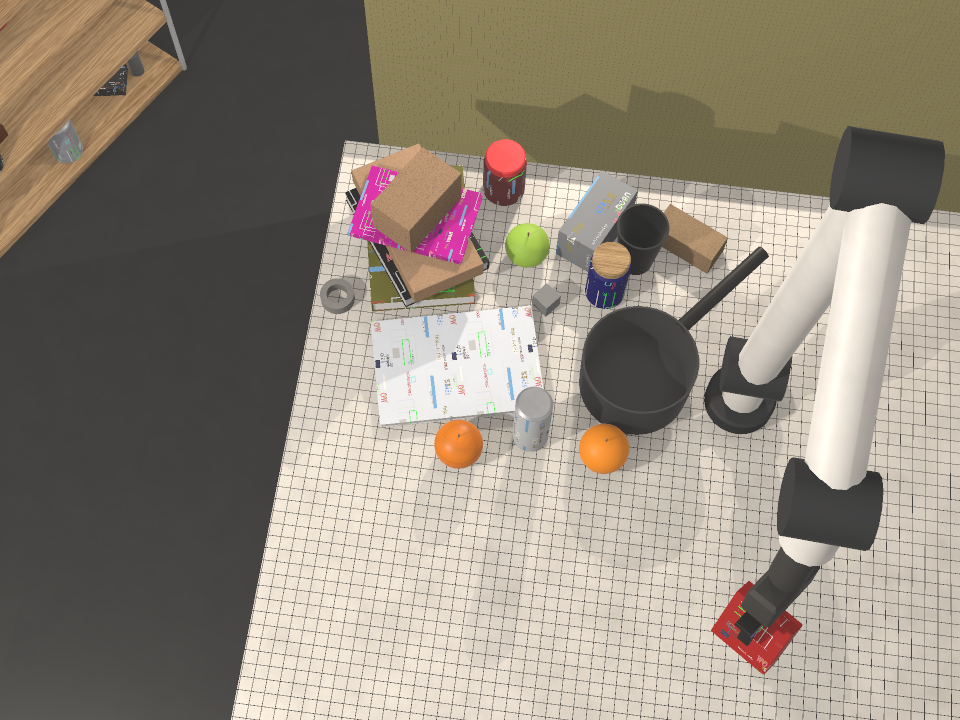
**Question:** Depth-wise, the book near (454, 365) or the box near (763, 639): which comes first?
**Answer:** Should be the box.

**Question:** In three-dimensional space, how far apart are the pot near (648, 359) and the spot at (566, 74)?
**Answer:** My estimate is 0.63 metres.

**Question:** I want to know how far the pot near (648, 359) is from the camera.
**Answer:** Somewhere near 2.09 metres.

**Question:** Guess how far the spot at (437, 361) is from the lens.
**Answer:** About 2.08 metres.

